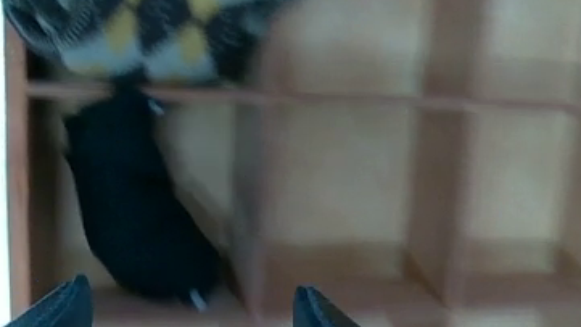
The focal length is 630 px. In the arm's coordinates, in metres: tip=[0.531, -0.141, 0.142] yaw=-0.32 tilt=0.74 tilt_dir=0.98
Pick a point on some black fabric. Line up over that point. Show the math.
Black fabric: at (145, 237)
Going straight down, the gripper lands at: (146, 231)
Offset right in the image ≈ 0.000 m
Offset up in the image ≈ -0.003 m
Image right, in the arm's axes = (cos(yaw), sin(yaw)) = (cos(-0.32), sin(-0.32)) = (0.949, -0.315)
Image up, in the arm's axes = (-sin(yaw), cos(yaw)) = (0.315, 0.949)
Move = offset right × image right + offset up × image up = 0.000 × (0.949, -0.315) + (-0.003) × (0.315, 0.949) = (-0.001, -0.003) m
Target = tip + move = (0.531, -0.141) + (-0.001, -0.003) = (0.530, -0.144) m
Distance to move = √((-0.001)² + (-0.003)²) = 0.003 m
Lined up already (within 0.02 m)? 0.003 < 0.02, so yes
